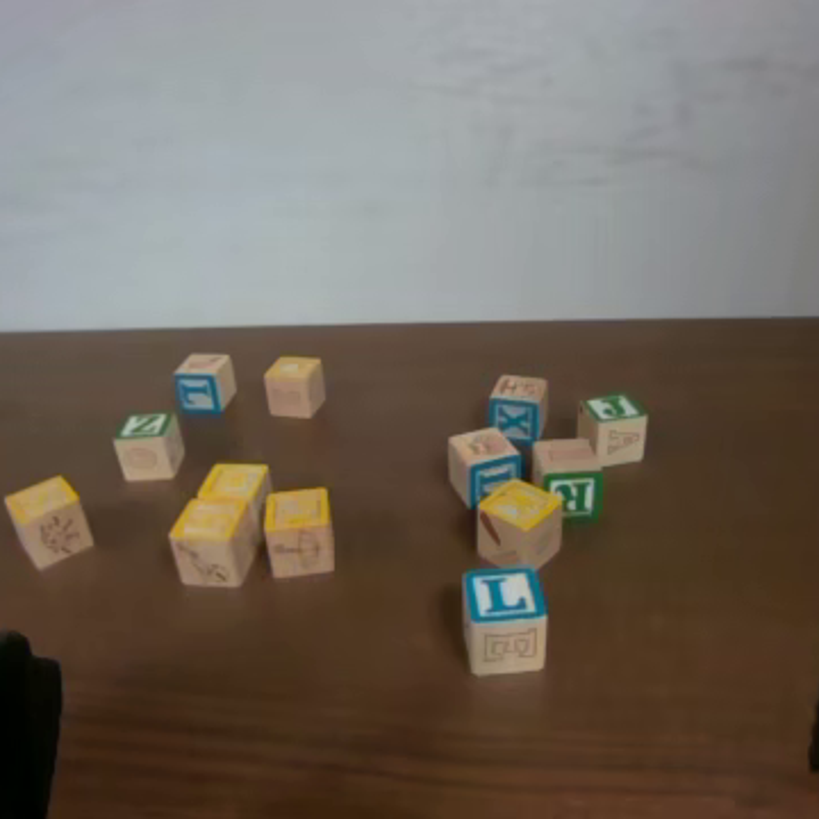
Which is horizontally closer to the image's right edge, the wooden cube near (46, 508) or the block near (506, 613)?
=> The block.
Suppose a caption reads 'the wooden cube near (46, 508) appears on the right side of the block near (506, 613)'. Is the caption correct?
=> No.
